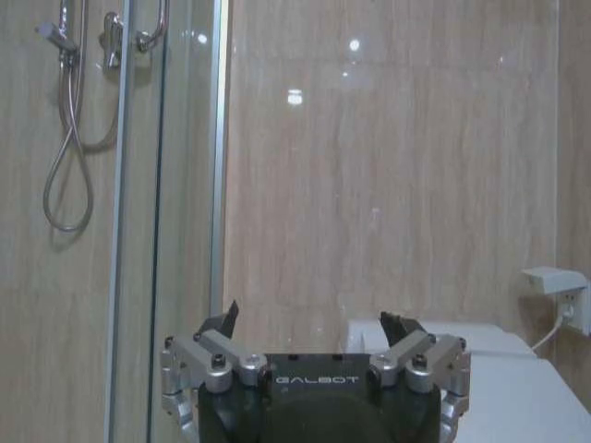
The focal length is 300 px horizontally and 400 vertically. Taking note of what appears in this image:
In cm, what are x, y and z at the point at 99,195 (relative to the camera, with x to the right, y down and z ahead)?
(-62.5, -7.1, 94.8)

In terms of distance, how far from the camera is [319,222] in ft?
3.022

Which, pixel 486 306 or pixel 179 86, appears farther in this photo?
pixel 486 306

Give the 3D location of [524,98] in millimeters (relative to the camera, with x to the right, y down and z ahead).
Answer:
(755, -313, 973)

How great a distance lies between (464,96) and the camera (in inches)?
38.27

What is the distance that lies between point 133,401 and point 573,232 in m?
1.203

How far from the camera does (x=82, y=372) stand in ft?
2.955

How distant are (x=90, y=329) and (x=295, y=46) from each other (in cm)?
92.1

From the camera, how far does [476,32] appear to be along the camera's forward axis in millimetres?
989

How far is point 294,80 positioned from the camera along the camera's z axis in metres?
0.965

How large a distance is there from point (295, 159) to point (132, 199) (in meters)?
0.547

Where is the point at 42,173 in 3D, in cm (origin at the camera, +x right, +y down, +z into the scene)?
(-80.6, -12.2, 94.8)

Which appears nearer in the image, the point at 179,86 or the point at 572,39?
the point at 179,86

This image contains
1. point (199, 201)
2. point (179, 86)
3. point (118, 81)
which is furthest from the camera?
point (118, 81)

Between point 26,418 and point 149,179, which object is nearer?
point 149,179

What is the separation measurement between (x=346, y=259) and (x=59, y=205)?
0.905 meters

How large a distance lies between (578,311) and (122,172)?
3.703 feet

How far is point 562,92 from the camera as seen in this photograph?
3.153ft

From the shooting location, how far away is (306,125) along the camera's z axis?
95.3 centimetres

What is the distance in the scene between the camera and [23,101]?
971 millimetres

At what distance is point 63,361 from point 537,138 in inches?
62.15

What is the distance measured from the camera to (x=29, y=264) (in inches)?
36.16

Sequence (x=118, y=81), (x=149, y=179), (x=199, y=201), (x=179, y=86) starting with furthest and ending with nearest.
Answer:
(x=118, y=81)
(x=199, y=201)
(x=179, y=86)
(x=149, y=179)
